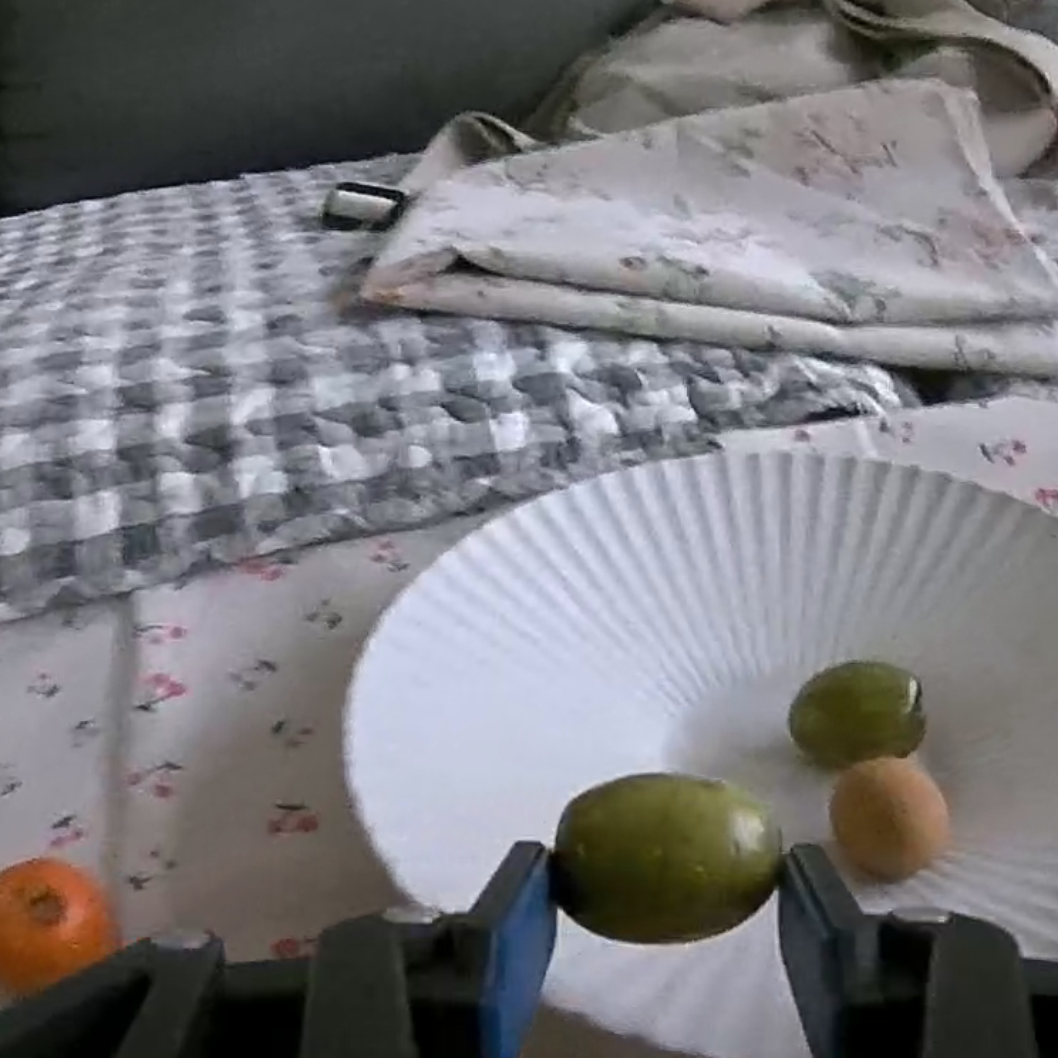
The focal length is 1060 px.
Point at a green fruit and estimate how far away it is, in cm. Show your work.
Position in the image: (855, 711)
Opposite edges: (788, 727), (922, 700)
Span in the image = √((922 − 788)² + (727 − 700)²) = 137 px
Actual span ≈ 3.5 cm
Distance from the camera = focal length × actual span / span in the image = 1060 × 3.5 / 137 = 27.1 cm
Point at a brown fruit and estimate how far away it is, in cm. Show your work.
Position in the image: (890, 815)
Opposite edges: (889, 758), (889, 882)
Span in the image = 882 − 758 = 124 px
Actual span ≈ 2.9 cm
Distance from the camera = focal length × actual span / span in the image = 1060 × 2.9 / 124 = 24.8 cm
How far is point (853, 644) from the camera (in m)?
0.30
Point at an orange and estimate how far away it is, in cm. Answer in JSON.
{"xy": [44, 922], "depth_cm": 20.7}
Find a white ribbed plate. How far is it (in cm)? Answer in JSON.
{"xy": [626, 586], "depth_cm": 30.8}
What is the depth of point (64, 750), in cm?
28.3
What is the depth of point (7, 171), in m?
0.70
